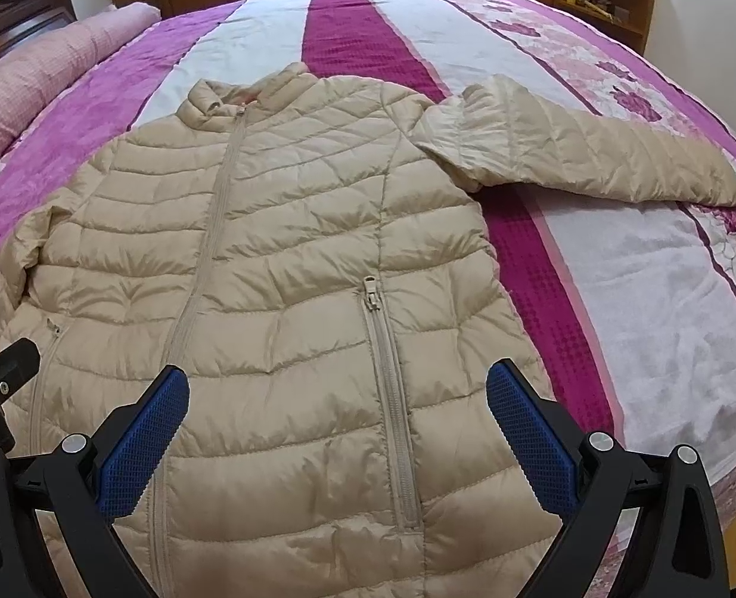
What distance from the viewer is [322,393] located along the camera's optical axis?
0.187 metres

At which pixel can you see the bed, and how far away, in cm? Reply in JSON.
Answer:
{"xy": [640, 274], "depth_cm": 24.1}

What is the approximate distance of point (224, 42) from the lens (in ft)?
2.075

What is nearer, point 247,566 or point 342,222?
point 247,566

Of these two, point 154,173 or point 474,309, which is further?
point 154,173

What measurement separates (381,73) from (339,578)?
56.1 cm

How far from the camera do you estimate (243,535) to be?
14.8 cm

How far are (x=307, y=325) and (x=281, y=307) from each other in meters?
0.025

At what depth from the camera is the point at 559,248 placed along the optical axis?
260 millimetres

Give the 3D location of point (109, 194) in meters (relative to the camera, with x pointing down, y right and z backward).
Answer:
(-0.109, -0.280, -0.309)

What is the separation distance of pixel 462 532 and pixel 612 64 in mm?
838

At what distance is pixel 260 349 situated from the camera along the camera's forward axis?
8.08 inches

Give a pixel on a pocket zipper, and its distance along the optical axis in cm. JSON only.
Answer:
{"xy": [390, 410], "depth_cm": 18.4}

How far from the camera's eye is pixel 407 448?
0.569 feet

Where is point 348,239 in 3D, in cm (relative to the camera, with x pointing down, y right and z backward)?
(-4.2, -1.3, -25.2)

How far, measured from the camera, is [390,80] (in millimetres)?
439

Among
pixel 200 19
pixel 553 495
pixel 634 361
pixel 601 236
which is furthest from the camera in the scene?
pixel 200 19

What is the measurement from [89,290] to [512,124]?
1.314 feet

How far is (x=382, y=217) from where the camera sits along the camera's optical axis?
265 millimetres
